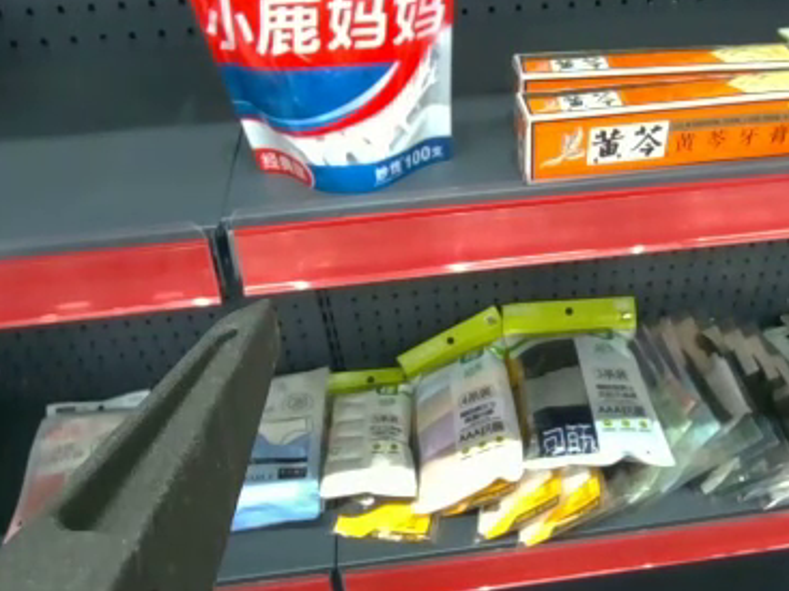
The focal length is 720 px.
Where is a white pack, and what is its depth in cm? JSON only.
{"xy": [370, 465], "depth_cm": 74.2}
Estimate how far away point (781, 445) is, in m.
0.751
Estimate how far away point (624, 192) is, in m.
0.431
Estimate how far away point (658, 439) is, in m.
0.700
